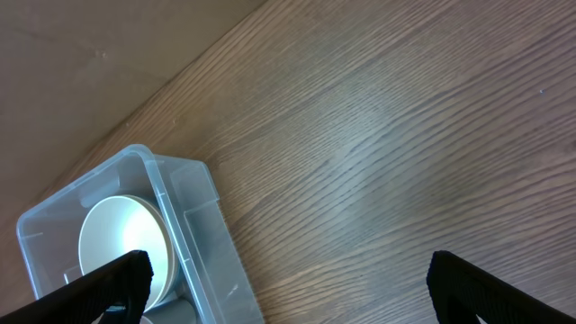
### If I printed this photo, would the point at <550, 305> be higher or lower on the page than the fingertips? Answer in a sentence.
In the photo, the point at <550, 305> appears lower than the fingertips.

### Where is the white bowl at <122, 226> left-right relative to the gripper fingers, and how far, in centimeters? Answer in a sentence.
The side offset from the fingertips to the white bowl at <122, 226> works out to 25.0 centimeters to the left.

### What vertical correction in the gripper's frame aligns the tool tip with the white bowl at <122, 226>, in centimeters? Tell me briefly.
Shift 20.3 centimeters down.

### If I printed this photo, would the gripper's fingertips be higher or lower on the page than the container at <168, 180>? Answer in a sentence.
In the photo, the gripper's fingertips appear lower than the container at <168, 180>.

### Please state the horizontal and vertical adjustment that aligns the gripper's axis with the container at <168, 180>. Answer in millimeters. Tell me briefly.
You'd move 146 millimeters to the left and 101 millimeters down.

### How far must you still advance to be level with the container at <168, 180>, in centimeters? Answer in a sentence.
The approach depth from the fingertips to the container at <168, 180> is about 24.5 centimeters.

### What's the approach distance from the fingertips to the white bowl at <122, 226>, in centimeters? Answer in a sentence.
To be level with the white bowl at <122, 226>, the gripper must still advance 28.7 centimeters.

